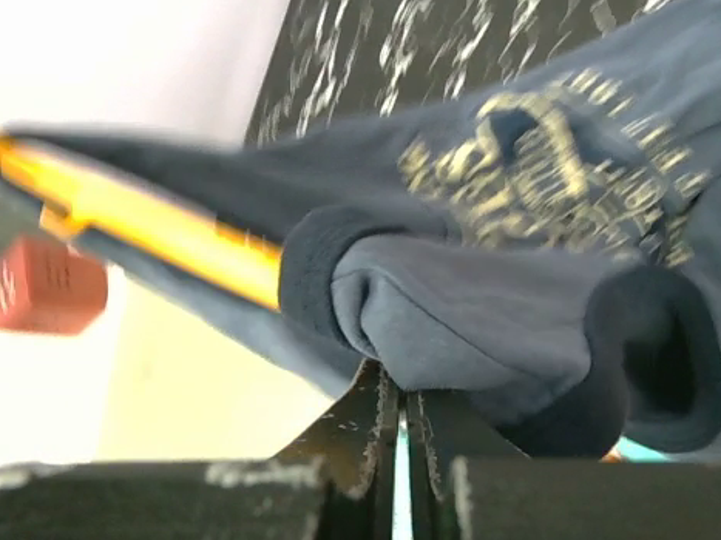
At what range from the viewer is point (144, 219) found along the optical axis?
198 millimetres

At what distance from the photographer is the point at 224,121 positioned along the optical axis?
847 millimetres

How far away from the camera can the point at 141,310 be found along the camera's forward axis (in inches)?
16.10

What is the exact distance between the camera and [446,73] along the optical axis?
0.63 meters

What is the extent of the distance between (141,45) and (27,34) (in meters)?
0.12

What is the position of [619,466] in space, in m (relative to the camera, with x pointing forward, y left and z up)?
(0.033, -0.015, -0.011)

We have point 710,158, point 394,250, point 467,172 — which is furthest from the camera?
point 467,172

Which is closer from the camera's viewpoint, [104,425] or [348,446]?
[348,446]

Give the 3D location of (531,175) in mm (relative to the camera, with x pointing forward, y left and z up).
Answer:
(425, -123, 68)

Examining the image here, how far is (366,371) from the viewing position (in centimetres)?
12.2

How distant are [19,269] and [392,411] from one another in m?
0.41

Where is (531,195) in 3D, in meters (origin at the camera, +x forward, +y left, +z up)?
(0.423, -0.123, 0.053)

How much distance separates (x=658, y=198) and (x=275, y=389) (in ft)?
1.07

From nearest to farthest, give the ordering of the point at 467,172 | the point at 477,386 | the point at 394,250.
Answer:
1. the point at 477,386
2. the point at 394,250
3. the point at 467,172

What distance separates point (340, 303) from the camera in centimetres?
13.3

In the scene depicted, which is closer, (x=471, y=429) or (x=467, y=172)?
(x=471, y=429)

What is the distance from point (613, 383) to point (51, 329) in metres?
0.43

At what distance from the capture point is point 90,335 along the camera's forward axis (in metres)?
0.48

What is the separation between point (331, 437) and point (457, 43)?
0.61 m

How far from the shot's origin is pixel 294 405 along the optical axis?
20.57 inches

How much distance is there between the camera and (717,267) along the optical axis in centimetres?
37.6

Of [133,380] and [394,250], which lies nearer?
[394,250]

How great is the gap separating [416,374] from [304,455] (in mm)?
37
